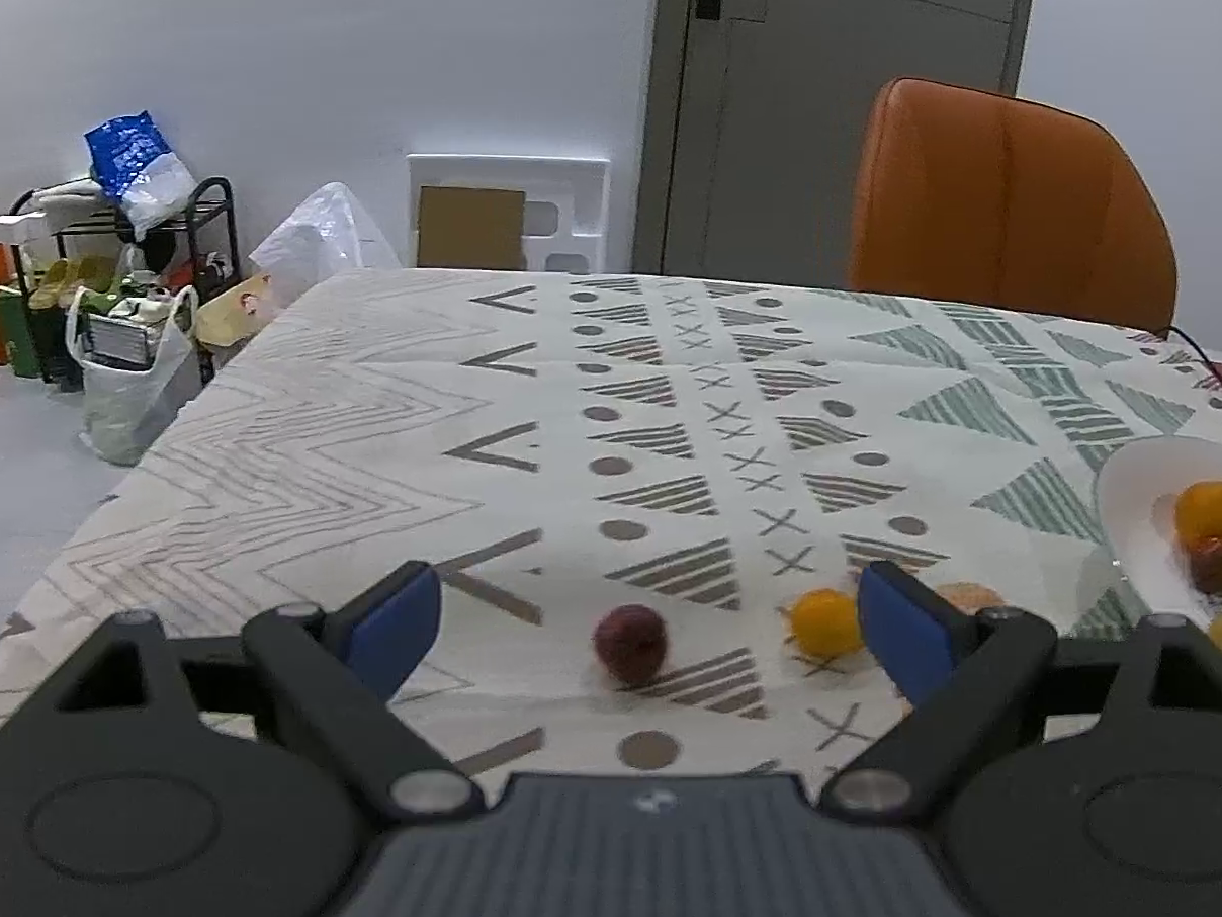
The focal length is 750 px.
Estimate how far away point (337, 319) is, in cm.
43.8
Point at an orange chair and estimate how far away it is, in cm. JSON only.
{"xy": [1010, 201], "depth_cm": 79.7}
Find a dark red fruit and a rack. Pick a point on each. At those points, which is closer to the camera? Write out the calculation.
Dark red fruit: at (630, 642), depth ~ 22.6 cm
Rack: at (229, 207), depth ~ 156.3 cm
Comparison: 22.6 < 156.3
Answer: dark red fruit
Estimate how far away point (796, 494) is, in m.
0.32
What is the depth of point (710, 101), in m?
1.59
